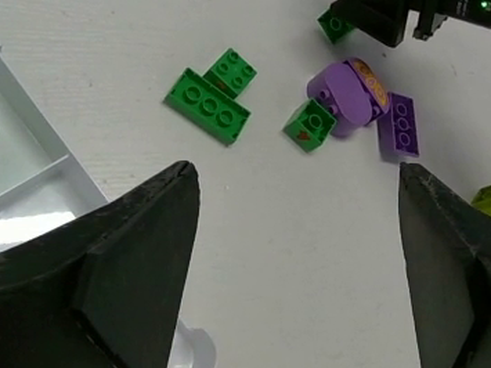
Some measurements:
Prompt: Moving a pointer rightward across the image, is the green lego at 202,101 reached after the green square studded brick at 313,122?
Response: no

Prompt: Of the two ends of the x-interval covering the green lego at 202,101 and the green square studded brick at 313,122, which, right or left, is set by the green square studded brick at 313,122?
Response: right

